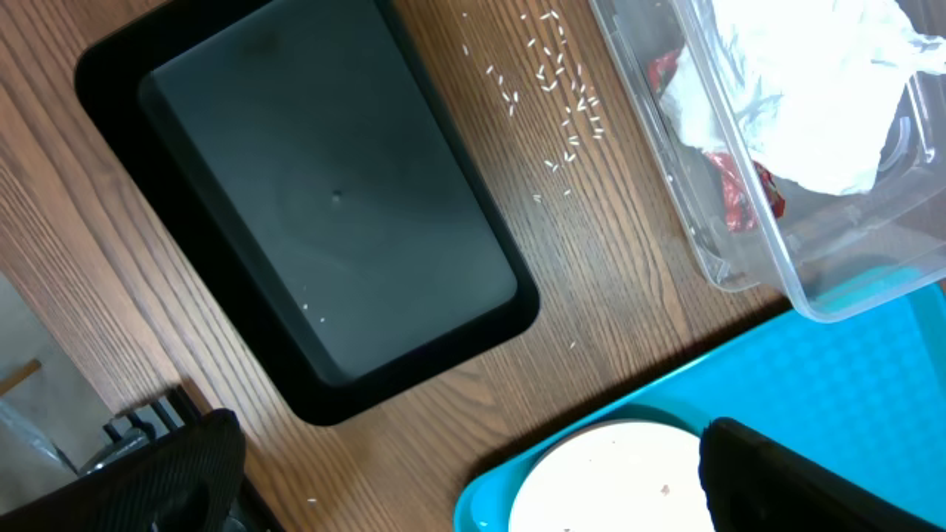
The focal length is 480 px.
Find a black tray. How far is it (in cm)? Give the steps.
Pixel: (435, 263)
Endpoints: (184, 250), (446, 114)
Size in the image = √((446 - 184)² + (250 - 114)²) = 295 px
Physical size ≈ 19.0 cm
Depth = focal length × physical size / size in the image = 480 × 19.0 / 295 = 30.9 cm
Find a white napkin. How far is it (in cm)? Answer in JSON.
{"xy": [816, 58], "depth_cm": 27.4}
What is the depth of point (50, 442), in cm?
98.6
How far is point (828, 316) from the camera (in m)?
0.252
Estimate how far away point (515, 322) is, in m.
0.352
